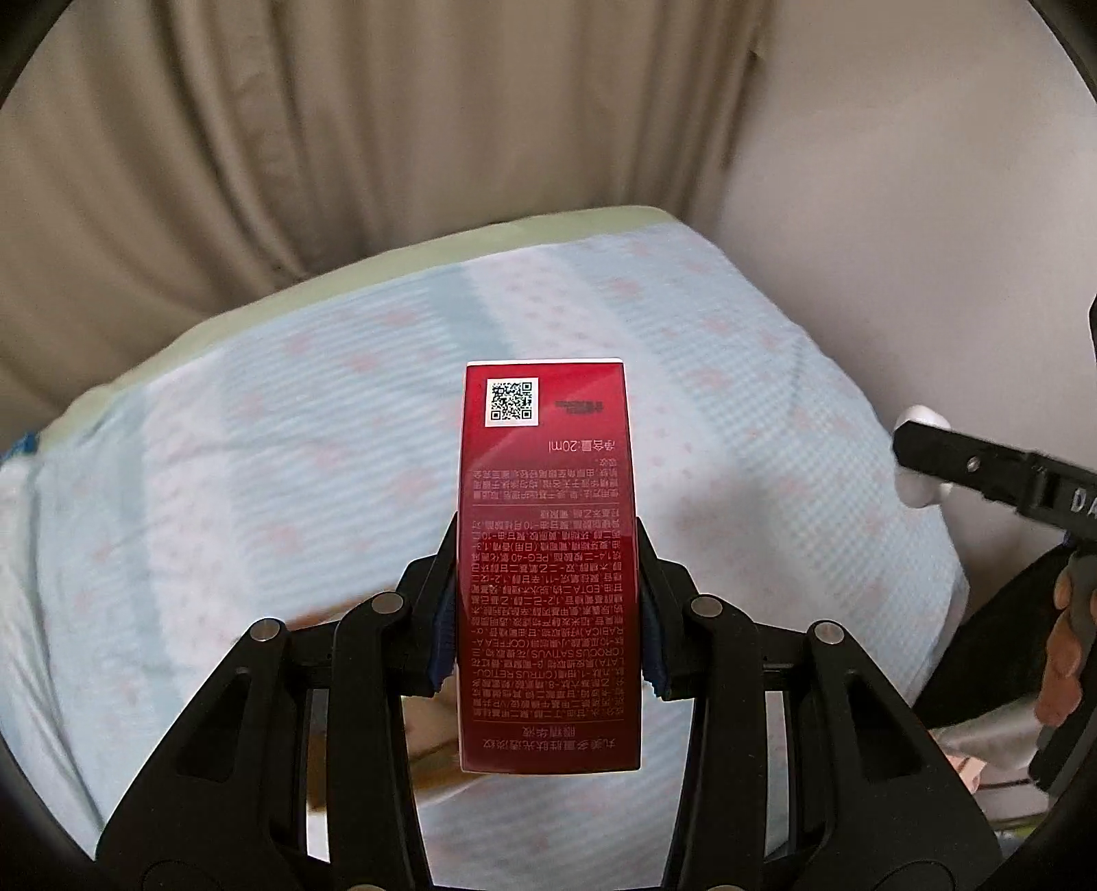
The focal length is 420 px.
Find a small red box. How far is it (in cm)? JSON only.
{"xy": [546, 508], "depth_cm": 9.0}
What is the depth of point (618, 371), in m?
0.098
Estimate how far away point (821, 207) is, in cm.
63.8
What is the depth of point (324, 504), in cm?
46.6
